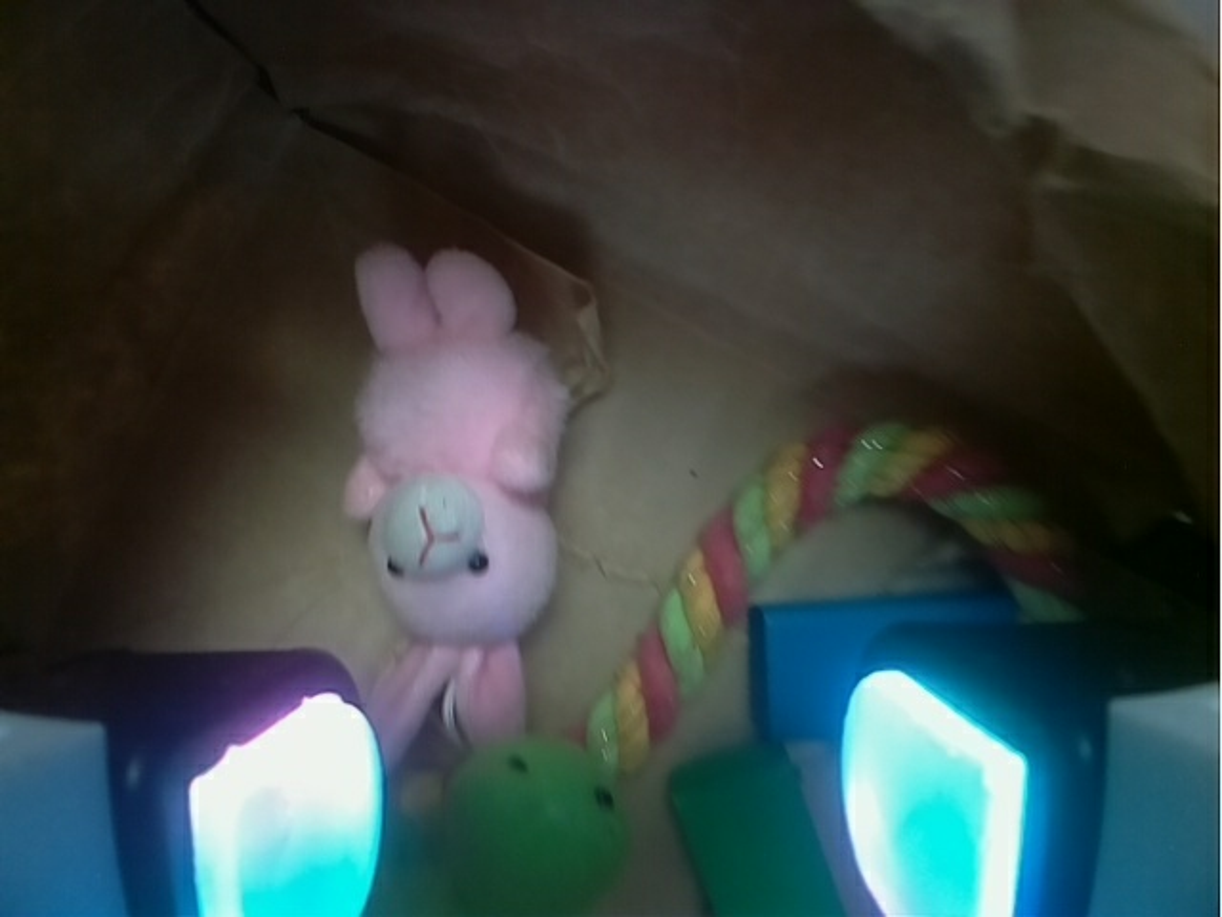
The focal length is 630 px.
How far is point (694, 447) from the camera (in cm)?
15.6
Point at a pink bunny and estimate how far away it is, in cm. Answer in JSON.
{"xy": [457, 507], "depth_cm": 11.1}
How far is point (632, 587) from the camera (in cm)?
15.4
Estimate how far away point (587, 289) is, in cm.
14.5
